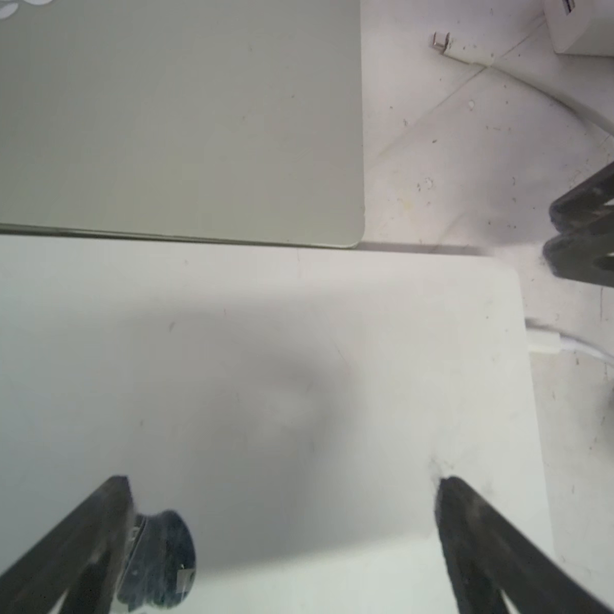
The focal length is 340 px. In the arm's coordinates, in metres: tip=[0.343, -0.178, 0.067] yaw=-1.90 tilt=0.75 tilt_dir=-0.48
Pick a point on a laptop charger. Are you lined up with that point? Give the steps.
Laptop charger: pixel (603, 29)
Where the gripper would land if lowered straight down: (278, 470)
Gap right in the image: about 0.185 m
Gap up in the image: about 0.215 m
Image right, in the arm's axes = (cos(yaw), sin(yaw)) = (cos(-1.90), sin(-1.90)) = (-0.323, -0.946)
Image up, in the arm's axes = (-sin(yaw), cos(yaw)) = (0.946, -0.323)
Move = gap right * image right + gap up * image up = 0.185 * (-0.323, -0.946) + 0.215 * (0.946, -0.323) = (0.144, -0.244) m
Target = tip + move = (0.343, -0.178) + (0.144, -0.244) = (0.487, -0.422) m
Length of the move = sqrt(0.144^2 + (-0.244)^2) = 0.283 m
Lined up (within 0.02 m)? 0.283 >= 0.02, so no
